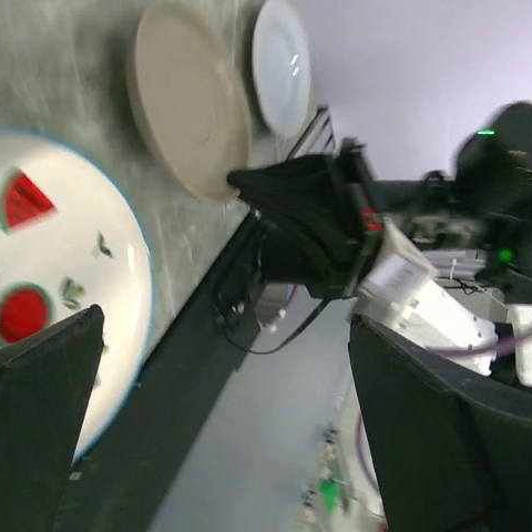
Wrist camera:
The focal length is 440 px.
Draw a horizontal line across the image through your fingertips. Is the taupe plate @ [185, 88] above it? yes
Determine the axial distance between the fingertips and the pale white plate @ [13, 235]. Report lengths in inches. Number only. 3
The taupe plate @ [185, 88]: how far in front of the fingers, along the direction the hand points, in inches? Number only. 9
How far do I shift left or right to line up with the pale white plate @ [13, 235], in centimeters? 12 left
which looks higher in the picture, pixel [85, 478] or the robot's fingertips the robot's fingertips
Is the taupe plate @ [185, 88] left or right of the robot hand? left
